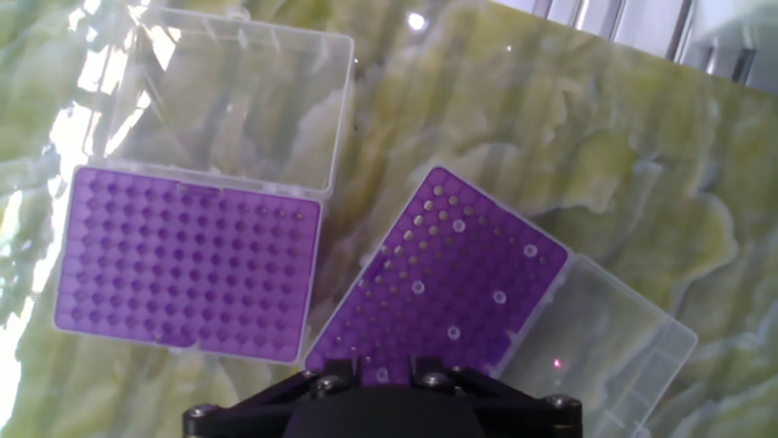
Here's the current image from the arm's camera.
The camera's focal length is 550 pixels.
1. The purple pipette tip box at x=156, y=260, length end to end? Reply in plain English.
A ruler laid along the purple pipette tip box at x=156, y=260 would read about 12.0 centimeters.
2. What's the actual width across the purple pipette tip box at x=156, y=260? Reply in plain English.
In reality, the purple pipette tip box at x=156, y=260 is 8.0 centimeters wide.
